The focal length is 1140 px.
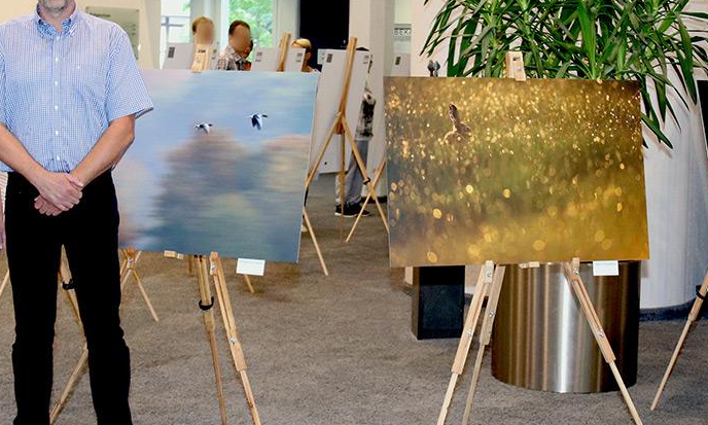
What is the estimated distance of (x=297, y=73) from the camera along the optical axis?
3.53m

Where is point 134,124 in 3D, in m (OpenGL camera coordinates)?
(-0.68, 0.27, -3.49)

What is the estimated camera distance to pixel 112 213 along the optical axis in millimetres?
3394

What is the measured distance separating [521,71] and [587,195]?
0.49m

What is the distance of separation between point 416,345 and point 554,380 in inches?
39.1

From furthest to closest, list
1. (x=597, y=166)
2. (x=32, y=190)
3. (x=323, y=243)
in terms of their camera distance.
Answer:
(x=323, y=243) → (x=597, y=166) → (x=32, y=190)

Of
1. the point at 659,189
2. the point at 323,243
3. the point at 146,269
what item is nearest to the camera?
the point at 659,189

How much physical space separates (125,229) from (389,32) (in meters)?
11.2

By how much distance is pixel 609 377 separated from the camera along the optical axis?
4.84m

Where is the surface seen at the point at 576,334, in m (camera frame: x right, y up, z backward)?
(0.93, -0.51, -4.77)

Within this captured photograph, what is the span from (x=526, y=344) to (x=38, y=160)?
2.37 meters

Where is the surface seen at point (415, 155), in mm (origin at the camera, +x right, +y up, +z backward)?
(194, 180, -3626)

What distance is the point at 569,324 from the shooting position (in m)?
4.77

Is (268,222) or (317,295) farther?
(317,295)

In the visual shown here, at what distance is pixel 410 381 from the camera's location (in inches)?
195

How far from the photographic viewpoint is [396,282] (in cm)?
736

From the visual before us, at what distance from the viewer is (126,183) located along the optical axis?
3698 mm

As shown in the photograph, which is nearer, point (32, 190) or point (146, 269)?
point (32, 190)

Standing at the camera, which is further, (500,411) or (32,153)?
(500,411)

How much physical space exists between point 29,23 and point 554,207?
5.85ft

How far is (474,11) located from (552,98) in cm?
97

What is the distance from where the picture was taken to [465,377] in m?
5.01

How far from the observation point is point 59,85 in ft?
10.8
